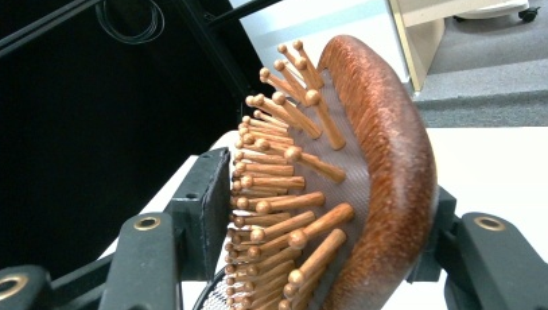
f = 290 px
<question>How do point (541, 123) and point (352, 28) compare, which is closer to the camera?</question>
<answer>point (541, 123)</answer>
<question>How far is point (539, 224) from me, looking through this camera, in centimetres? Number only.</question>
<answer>21.0</answer>
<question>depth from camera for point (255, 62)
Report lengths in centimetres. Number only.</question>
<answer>138.4</answer>
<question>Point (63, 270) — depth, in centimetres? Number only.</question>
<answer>111.4</answer>
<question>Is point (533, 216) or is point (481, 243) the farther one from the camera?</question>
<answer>point (533, 216)</answer>
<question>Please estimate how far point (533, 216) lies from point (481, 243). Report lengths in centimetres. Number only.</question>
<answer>21.5</answer>
